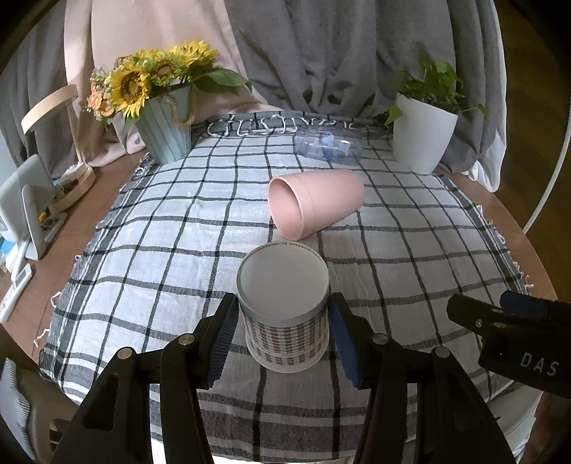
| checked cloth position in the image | <142, 250> |
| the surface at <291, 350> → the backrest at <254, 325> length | no backrest visible |
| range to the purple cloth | not found |
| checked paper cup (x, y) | <283, 314> |
